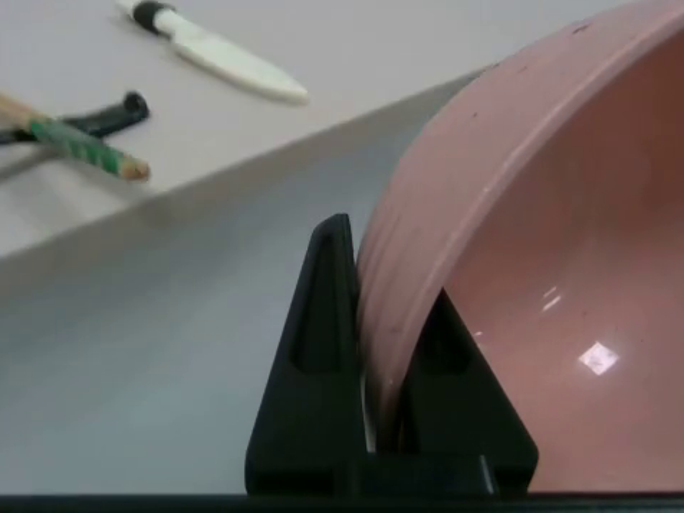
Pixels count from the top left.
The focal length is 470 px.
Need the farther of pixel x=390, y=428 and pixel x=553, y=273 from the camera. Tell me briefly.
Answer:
Pixel x=553, y=273, I'd say.
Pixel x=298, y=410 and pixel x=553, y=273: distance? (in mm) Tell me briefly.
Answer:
The distance is about 110mm.
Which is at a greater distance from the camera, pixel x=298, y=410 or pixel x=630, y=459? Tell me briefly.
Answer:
Pixel x=630, y=459 sits farther back.
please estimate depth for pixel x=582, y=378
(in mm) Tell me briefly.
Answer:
Roughly 152mm from the viewpoint.
